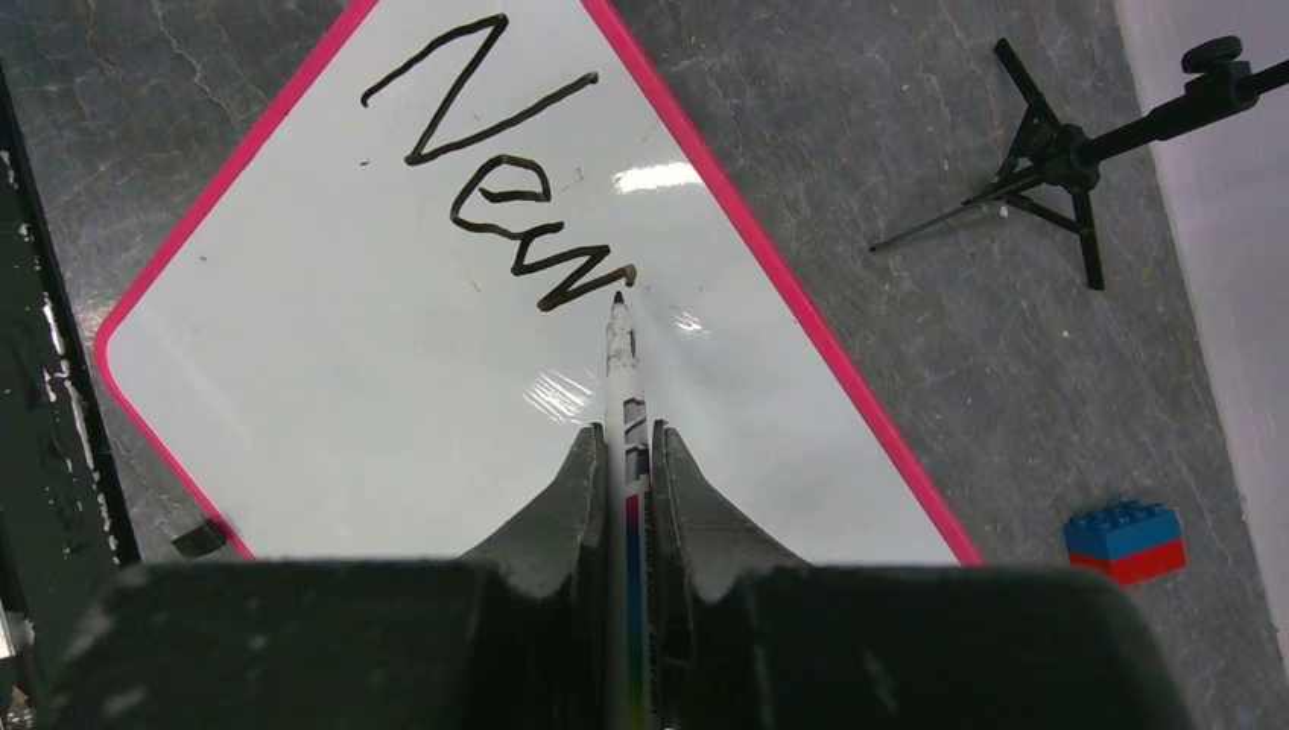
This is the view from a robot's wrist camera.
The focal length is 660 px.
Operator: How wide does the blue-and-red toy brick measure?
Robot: Around 48 millimetres
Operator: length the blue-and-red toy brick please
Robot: Around 74 millimetres
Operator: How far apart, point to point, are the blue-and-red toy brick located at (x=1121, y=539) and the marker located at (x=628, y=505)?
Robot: Around 469 millimetres
